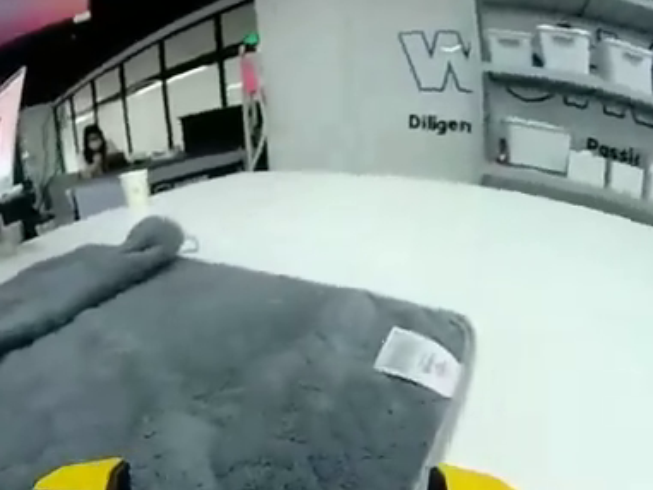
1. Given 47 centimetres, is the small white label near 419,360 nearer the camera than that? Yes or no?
Yes.
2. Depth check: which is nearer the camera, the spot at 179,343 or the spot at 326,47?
The spot at 179,343.
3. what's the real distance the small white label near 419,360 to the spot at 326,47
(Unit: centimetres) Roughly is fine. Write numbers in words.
Two hundred eighty centimetres.
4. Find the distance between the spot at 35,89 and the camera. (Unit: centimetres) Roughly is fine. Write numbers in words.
Four hundred twenty-two centimetres.
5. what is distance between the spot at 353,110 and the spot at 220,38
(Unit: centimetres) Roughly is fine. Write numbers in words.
Two hundred seven centimetres.
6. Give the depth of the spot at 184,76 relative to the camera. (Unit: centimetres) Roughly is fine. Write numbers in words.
Three hundred eighty-nine centimetres.
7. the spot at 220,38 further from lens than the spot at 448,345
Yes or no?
Yes.
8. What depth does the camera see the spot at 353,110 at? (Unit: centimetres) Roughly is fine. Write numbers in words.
Two hundred sixty-two centimetres.
